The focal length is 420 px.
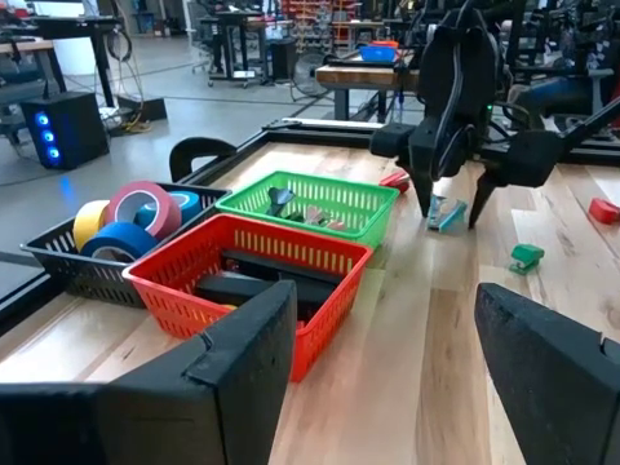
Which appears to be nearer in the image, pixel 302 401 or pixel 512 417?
pixel 512 417

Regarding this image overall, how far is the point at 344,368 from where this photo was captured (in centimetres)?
28.8

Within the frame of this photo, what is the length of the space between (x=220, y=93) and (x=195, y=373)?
4070mm

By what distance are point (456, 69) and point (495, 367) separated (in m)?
0.29

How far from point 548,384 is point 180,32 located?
487.8cm

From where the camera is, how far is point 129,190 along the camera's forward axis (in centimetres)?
39.6

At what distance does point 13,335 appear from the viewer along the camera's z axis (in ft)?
1.13

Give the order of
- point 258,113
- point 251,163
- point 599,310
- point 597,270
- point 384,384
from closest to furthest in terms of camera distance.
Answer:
point 384,384 → point 599,310 → point 597,270 → point 251,163 → point 258,113

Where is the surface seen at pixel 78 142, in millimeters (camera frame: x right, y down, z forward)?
(-1366, -532, 2616)

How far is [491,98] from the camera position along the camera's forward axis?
1.077 feet

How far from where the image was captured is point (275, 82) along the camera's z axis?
3.85 meters

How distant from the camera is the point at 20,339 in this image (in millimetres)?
340

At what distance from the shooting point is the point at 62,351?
32.4 cm

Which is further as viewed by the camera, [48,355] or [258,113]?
[258,113]

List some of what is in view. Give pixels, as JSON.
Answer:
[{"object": "black stapler", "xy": [270, 273]}]

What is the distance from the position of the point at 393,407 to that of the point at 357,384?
2.9cm

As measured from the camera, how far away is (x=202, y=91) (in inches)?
148.60

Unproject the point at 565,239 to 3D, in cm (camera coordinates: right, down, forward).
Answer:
(27.2, 0.8, 41.9)
